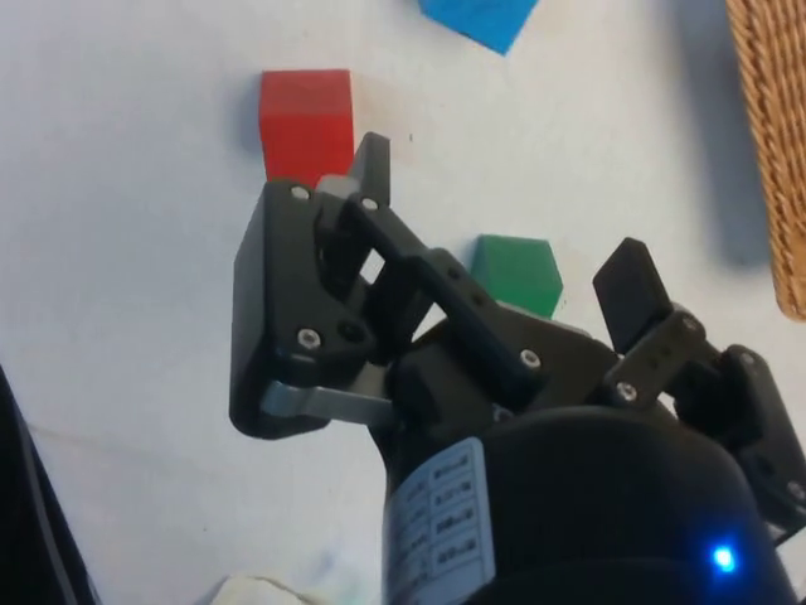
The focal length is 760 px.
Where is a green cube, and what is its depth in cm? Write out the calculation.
Pixel: (516, 270)
Edges: (472, 261), (560, 283)
Size in pixels = √((560 - 472)² + (283 - 261)²) = 91 px
True size ≈ 6.3 cm
Distance from the camera = focal length · true size / size in pixels = 760 · 6.3 / 91 = 52.6 cm
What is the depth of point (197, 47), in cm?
42.4
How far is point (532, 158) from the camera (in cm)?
48.5
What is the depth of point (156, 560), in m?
0.769
